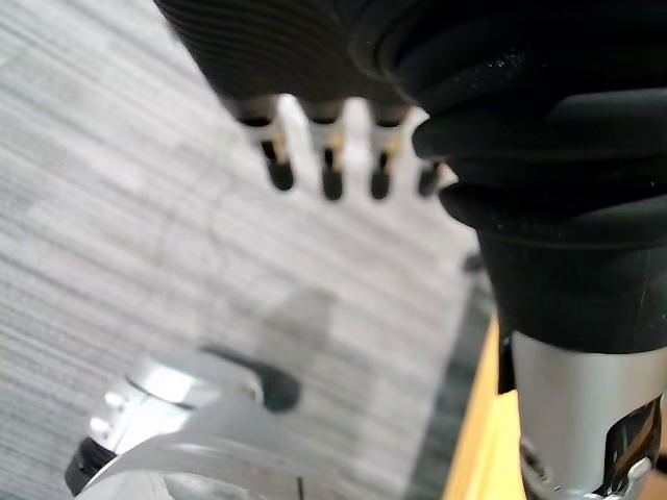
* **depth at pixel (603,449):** 7.3 cm
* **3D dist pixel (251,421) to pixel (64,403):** 43.1 cm
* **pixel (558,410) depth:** 7.7 cm
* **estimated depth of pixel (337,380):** 57.8 cm
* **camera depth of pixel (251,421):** 19.9 cm
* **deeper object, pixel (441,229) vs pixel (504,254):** pixel (441,229)
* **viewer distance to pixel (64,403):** 44.3 cm
